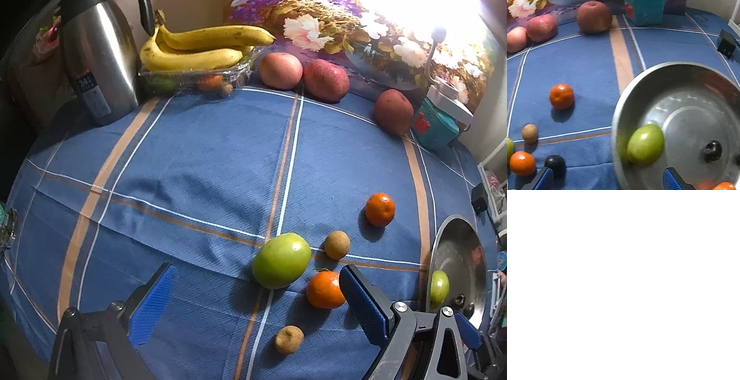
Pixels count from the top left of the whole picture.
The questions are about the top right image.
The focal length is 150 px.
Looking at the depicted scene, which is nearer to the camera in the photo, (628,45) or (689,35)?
(628,45)

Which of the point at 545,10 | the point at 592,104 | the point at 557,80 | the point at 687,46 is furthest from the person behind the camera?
the point at 545,10

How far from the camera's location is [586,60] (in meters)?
0.255

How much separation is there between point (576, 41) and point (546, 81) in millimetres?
113

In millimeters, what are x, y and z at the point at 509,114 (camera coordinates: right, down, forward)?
(-200, 23, 201)

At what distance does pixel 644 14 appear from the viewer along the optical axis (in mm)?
297

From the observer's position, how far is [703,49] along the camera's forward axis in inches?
11.28

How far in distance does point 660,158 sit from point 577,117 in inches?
4.88

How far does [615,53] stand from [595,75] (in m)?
0.060

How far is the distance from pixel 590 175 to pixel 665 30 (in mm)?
325

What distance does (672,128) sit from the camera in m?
0.188

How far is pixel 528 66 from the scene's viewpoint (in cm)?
26.1

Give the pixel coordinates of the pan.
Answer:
(691,98)

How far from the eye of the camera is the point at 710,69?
205 millimetres

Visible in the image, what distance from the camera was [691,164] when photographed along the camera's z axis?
0.160m

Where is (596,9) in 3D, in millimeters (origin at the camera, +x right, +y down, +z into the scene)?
(-48, -179, 263)

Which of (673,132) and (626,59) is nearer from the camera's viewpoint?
(673,132)

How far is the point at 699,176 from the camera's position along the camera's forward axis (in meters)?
0.151
